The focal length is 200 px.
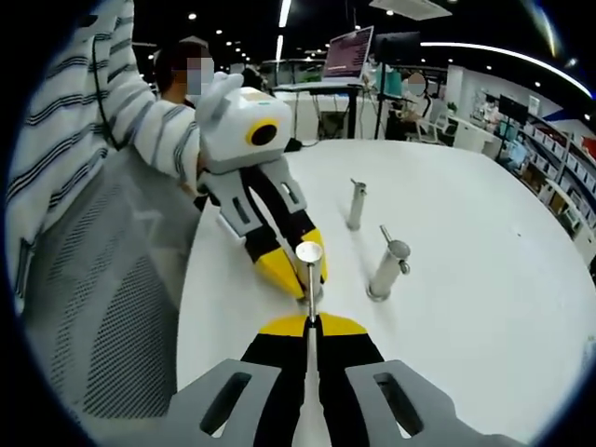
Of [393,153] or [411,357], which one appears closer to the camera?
[411,357]

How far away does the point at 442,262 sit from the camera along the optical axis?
0.204 m

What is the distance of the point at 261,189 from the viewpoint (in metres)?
0.189

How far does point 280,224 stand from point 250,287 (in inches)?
2.78

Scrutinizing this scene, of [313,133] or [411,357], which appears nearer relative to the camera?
[411,357]

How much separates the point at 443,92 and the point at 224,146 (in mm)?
6158

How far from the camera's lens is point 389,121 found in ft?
6.235

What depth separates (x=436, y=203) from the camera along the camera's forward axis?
0.300 meters

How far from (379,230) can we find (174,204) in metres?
0.294

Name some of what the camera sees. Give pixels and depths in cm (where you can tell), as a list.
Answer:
- cotter pin [313,302]
- metal pin [311,268]: 14.3 cm

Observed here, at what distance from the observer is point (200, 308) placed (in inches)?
6.50

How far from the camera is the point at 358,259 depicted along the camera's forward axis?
0.703 feet

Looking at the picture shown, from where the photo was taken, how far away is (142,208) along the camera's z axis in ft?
0.611

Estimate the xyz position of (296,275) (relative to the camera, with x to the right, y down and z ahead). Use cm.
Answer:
(-0.9, 3.9, 15.7)

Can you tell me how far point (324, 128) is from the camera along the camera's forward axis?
6.524ft

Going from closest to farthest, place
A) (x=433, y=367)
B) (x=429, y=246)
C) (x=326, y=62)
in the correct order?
(x=433, y=367)
(x=429, y=246)
(x=326, y=62)

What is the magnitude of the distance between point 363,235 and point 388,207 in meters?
0.083

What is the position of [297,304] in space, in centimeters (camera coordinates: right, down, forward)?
(-0.9, 7.3, 17.5)
